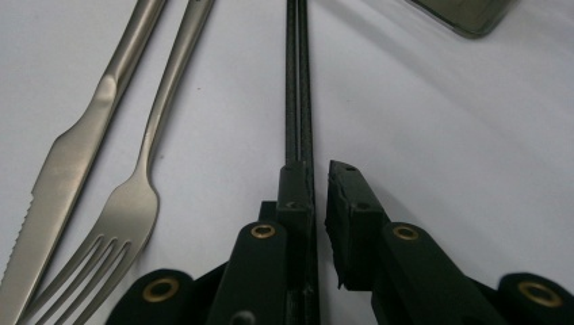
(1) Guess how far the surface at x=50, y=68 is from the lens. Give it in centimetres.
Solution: 14.5 cm
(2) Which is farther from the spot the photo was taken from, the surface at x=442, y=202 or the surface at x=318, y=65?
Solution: the surface at x=318, y=65
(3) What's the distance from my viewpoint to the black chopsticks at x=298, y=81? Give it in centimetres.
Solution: 13.4 cm
